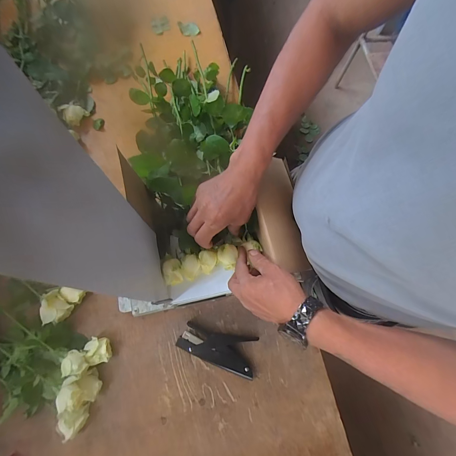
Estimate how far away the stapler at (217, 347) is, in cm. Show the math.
Endpoints: (175, 344), (250, 362)
Real size ≈ 14.9 cm
Size in pixels = √((250 - 175)² + (362 - 344)²) = 77 px
Focal length ≈ 260 px
Depth = focal length · real size / size in pixels = 260 · 14.9 / 77 = 50.3 cm
